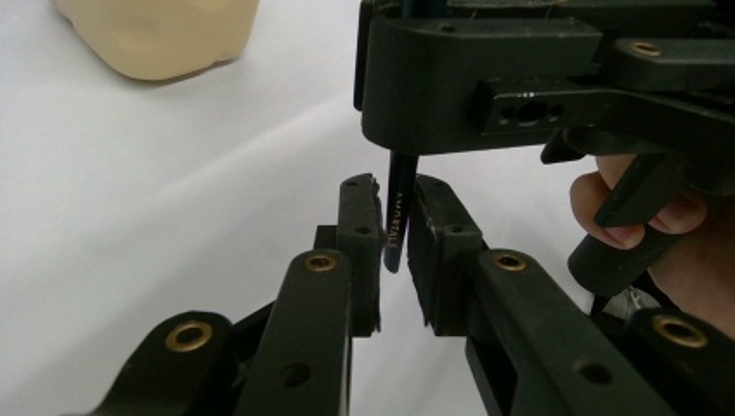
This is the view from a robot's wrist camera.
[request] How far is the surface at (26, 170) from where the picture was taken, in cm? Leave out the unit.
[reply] 15.4
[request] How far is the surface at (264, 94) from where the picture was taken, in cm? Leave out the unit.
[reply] 23.4
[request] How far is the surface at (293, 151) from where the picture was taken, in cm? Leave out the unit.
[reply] 22.0
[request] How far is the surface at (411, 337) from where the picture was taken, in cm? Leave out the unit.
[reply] 19.3
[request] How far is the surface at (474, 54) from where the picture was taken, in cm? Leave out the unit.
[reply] 6.3
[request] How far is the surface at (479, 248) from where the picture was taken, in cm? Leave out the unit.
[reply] 7.9
